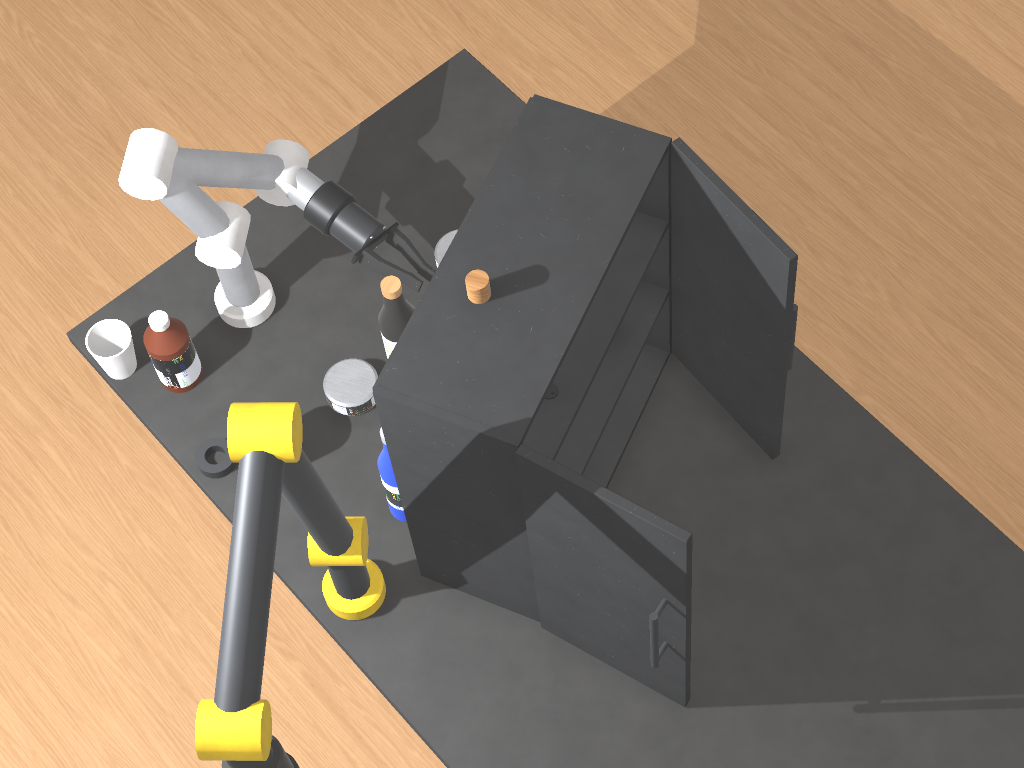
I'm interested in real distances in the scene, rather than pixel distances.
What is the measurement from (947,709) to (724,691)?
0.31m

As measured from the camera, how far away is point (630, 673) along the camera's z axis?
2897 mm

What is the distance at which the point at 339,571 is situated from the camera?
2.88 metres

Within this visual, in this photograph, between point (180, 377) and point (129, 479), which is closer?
point (180, 377)

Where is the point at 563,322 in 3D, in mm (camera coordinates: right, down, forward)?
(64, -76, 2566)

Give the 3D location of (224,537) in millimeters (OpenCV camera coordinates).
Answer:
(-546, 291, 3917)

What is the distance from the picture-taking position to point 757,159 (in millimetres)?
4257

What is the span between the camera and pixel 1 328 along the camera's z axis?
4.18 meters

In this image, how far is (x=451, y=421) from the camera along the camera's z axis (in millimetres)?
2508

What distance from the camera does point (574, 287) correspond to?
2590mm

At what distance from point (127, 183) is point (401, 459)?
612 mm

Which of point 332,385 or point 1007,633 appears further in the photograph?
point 332,385

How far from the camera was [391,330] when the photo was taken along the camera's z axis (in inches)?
120.13

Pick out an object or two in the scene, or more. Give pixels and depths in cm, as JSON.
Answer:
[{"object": "cylinder", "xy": [478, 286], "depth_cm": 256.0}]

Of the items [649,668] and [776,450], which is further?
[776,450]

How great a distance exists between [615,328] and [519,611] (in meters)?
0.47

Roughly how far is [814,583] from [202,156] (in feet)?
3.54

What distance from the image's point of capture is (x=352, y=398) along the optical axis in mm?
3126
